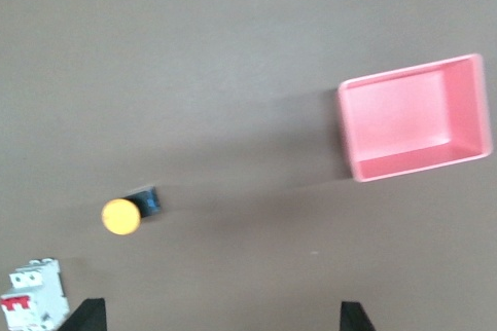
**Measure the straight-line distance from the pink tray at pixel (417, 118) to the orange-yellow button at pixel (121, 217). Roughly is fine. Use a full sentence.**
The direct distance between the pink tray at pixel (417, 118) and the orange-yellow button at pixel (121, 217) works out to 14 inches.

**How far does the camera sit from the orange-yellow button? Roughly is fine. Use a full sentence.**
The range from the camera to the orange-yellow button is 17 inches.

